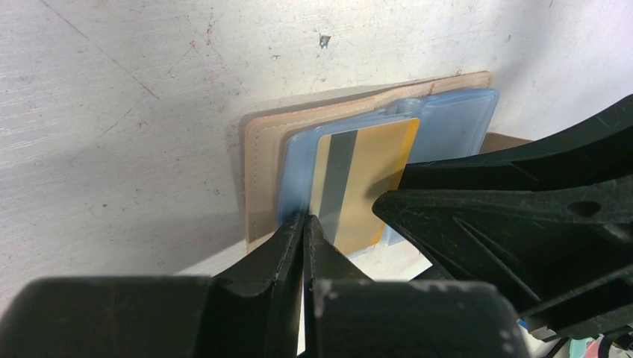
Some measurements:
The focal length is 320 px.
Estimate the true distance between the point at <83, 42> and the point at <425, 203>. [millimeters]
133 mm
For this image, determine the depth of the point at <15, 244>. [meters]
0.094 m
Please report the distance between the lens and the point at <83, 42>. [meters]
0.079 m
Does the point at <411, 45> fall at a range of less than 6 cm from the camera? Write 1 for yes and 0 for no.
0
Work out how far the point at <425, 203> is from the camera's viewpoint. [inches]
5.7 in
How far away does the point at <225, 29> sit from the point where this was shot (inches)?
3.8 in
